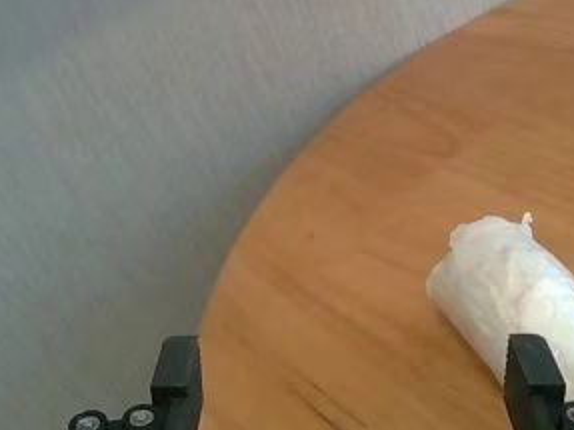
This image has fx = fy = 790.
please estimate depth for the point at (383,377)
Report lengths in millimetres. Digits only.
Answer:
340
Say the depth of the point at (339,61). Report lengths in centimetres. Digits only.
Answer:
53.6
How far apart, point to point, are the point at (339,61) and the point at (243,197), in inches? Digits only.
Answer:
4.6
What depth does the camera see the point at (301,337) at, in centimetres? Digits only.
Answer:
37.8
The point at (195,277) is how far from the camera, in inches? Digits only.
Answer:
22.8
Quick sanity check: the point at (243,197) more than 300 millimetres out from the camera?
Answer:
yes
